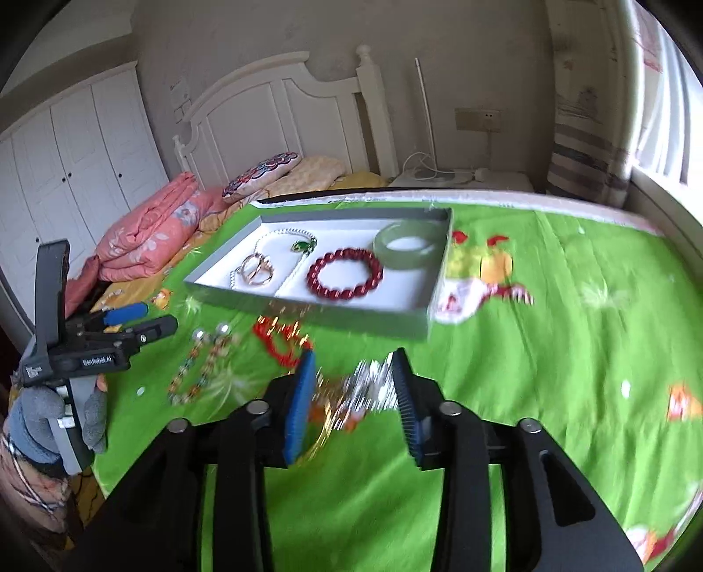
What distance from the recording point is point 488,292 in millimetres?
215

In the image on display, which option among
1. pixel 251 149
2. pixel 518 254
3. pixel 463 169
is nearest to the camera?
pixel 518 254

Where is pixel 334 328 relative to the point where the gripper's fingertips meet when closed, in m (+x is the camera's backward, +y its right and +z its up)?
(-0.091, -0.017, 0.006)

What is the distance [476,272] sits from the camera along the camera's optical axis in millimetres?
238

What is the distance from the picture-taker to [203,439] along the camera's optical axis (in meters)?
0.062

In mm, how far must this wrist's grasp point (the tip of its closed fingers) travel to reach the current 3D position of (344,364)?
67

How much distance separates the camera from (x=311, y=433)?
155 millimetres

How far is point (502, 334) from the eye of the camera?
17.8cm

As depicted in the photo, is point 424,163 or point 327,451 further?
point 424,163

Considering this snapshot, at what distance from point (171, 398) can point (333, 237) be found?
10.44 inches

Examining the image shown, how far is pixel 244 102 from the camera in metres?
1.063

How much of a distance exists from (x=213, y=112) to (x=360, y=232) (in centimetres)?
151.7

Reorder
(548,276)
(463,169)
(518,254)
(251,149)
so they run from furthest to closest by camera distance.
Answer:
(251,149), (463,169), (518,254), (548,276)

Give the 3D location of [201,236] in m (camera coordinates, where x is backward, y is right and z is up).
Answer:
(-1.059, -0.680, 0.246)

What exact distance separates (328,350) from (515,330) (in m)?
0.146

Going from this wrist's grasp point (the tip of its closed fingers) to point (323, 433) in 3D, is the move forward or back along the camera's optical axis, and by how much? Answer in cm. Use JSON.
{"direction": "forward", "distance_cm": 2.5}

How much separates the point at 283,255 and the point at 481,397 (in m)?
0.279

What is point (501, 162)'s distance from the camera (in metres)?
0.847

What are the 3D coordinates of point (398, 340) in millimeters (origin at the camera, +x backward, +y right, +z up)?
(-199, 33, -37)

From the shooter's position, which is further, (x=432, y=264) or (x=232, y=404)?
(x=432, y=264)

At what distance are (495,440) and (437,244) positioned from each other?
21.3 cm

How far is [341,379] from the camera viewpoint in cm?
18.4

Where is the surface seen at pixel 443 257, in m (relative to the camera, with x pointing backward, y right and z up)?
(-0.215, 0.075, 0.028)

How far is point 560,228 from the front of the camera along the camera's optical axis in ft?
0.864

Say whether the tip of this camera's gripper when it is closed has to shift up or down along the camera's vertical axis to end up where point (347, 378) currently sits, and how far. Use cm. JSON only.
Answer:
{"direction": "down", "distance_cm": 2.4}

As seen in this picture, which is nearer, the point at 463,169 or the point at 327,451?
the point at 327,451

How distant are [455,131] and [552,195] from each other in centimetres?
46.6
